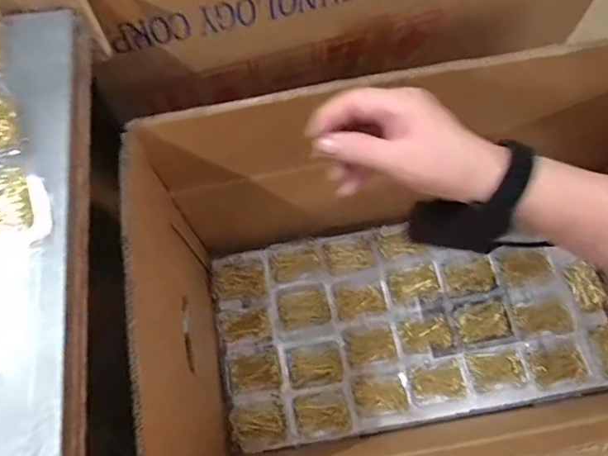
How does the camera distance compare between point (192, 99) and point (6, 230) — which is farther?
point (192, 99)

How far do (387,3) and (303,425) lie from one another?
54.8 centimetres

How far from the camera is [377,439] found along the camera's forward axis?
70.1 cm

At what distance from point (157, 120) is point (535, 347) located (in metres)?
0.618

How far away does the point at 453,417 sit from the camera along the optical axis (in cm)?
74.3

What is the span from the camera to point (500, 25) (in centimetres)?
83.6

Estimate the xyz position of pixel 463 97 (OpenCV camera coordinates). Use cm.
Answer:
(14.8, -12.1, 49.0)

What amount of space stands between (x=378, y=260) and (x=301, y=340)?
17.1 centimetres

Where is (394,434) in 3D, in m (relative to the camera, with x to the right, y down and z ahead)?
(0.124, 0.283, 0.718)

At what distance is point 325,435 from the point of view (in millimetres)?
725

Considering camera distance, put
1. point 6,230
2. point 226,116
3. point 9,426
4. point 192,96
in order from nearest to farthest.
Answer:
point 9,426 → point 6,230 → point 226,116 → point 192,96

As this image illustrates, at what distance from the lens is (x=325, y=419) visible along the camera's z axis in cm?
72.8

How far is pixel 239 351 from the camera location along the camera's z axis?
0.758m

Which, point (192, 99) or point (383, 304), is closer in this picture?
point (192, 99)

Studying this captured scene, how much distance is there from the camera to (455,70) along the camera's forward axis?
45.8 centimetres

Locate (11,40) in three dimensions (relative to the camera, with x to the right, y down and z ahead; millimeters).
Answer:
(-224, -144, 393)

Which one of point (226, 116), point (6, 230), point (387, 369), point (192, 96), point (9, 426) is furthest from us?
point (387, 369)

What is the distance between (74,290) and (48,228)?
0.045 meters

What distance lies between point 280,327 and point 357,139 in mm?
448

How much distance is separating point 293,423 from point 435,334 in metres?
0.242

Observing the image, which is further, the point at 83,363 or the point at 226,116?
the point at 226,116

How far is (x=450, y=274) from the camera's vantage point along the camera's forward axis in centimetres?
79.5

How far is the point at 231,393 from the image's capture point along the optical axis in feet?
2.430
